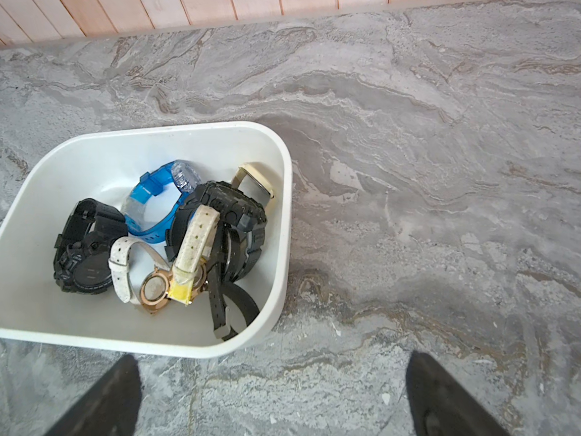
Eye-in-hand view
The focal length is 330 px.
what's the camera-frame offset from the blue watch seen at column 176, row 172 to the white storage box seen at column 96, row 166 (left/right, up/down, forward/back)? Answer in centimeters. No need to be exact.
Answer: Left by 9 cm; up by 1 cm; forward by 3 cm.
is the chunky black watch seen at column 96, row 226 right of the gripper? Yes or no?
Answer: No.
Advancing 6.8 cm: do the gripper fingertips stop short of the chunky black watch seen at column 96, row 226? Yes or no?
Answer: Yes.
